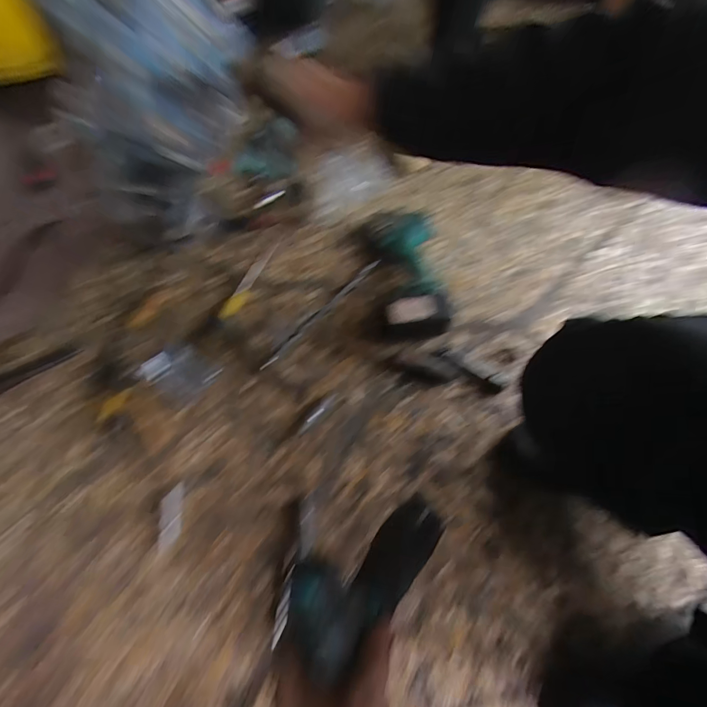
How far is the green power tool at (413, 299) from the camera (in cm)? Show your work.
Edge pixels: (394, 211), (417, 340)
Physical span across the line of sight ≈ 23.7 cm
Span in pixels = sqrt((417 - 394)^2 + (340 - 211)^2) = 131 px
Focal length ≈ 360 px
Distance = focal length * physical span / span in pixels = 360 * 23.7 / 131 = 65.1 cm
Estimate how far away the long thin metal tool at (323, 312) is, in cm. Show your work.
Edge pixels: (258, 369), (379, 259)
Physical span across the line of sight ≈ 29.7 cm
Span in pixels = sqrt((379 - 258)^2 + (369 - 259)^2) = 164 px
Distance = focal length * physical span / span in pixels = 360 * 29.7 / 164 = 65.2 cm
